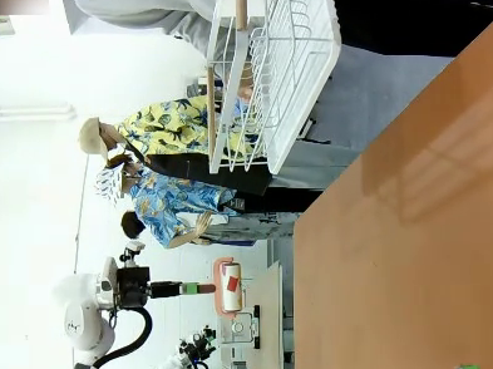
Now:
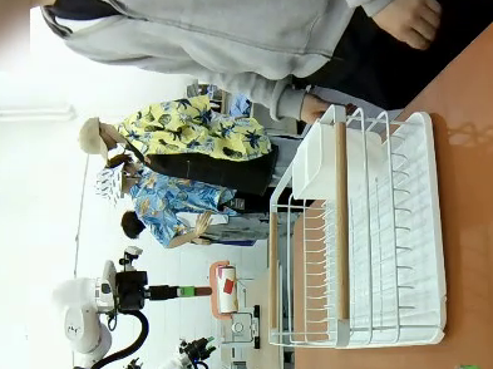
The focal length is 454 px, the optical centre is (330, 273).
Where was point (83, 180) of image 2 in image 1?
[83, 180]
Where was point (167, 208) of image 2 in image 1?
[167, 209]
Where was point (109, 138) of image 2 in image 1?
[109, 138]
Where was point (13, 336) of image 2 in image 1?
[13, 336]
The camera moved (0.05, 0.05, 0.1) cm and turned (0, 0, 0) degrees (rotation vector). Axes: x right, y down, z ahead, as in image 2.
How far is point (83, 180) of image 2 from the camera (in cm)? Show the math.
In image 1: (83, 180)
Lens distortion: too large to triangulate
Depth: about 413.8 cm
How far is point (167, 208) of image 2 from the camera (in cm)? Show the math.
In image 1: (167, 209)
Lens distortion: too large to triangulate
Depth: about 223.9 cm
